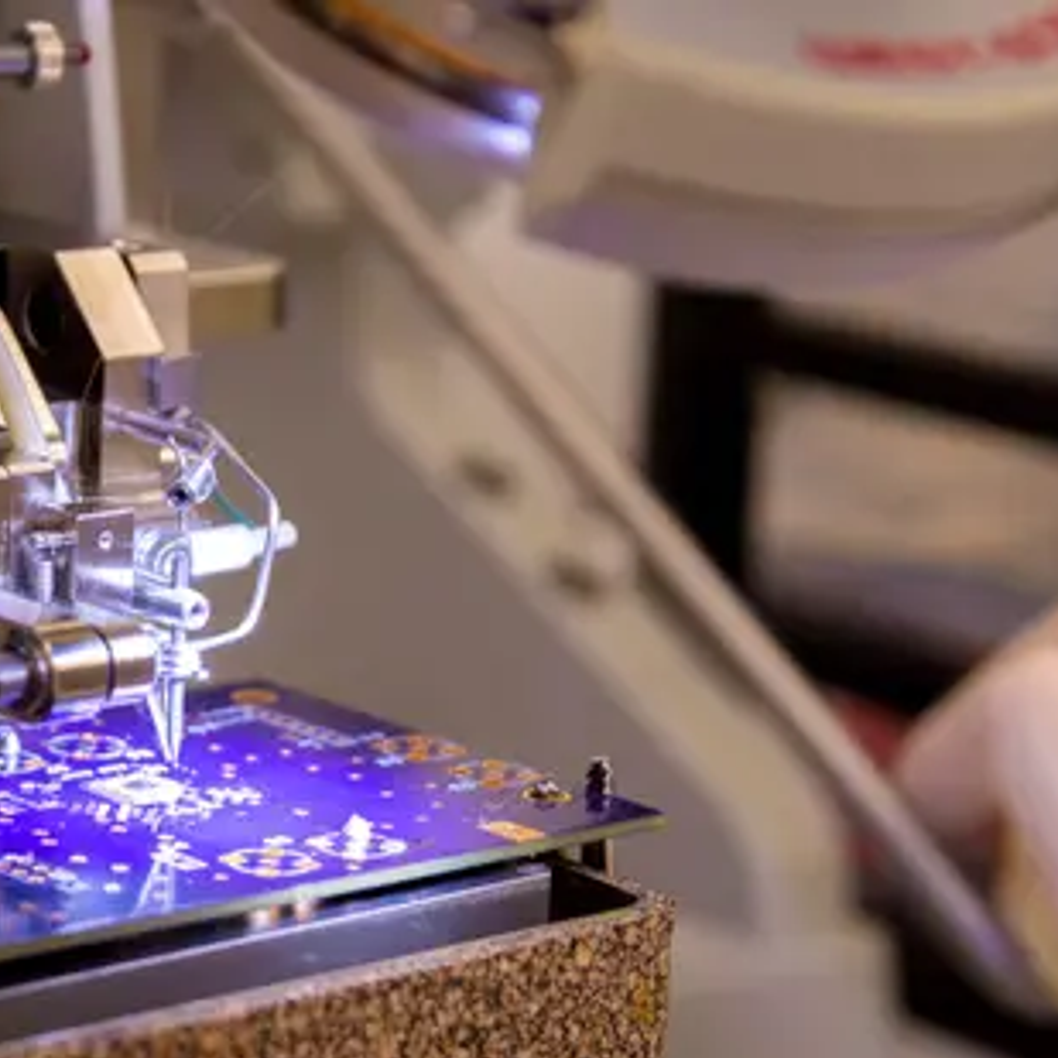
please estimate depth for the chrome cylinder at pixel (83, 669)
[A] 6.9 cm
[B] 51.0 cm
[C] 13.5 cm
[D] 26.2 cm
[B] 51.0 cm

camera to the blue circuit board at pixel (80, 830) distance pls
[A] 54.1 cm
[B] 111.9 cm
[A] 54.1 cm

How far does the camera sit from the point at (309, 1025)?
[A] 24.0 cm
[B] 50.4 cm
[B] 50.4 cm

